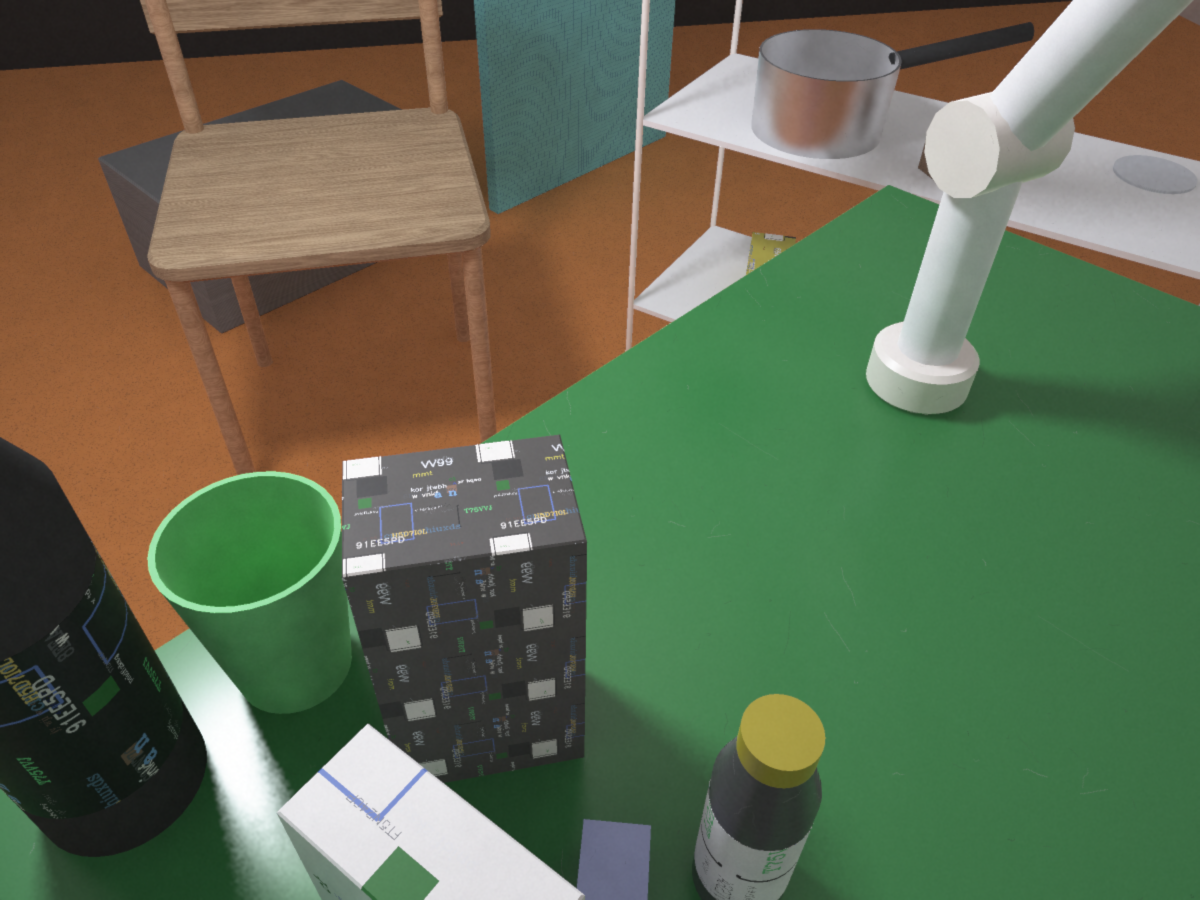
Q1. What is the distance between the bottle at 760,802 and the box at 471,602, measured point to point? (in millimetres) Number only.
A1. 130

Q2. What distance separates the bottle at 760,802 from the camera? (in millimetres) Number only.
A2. 327

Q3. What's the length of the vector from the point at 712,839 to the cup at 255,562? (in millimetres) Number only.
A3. 268

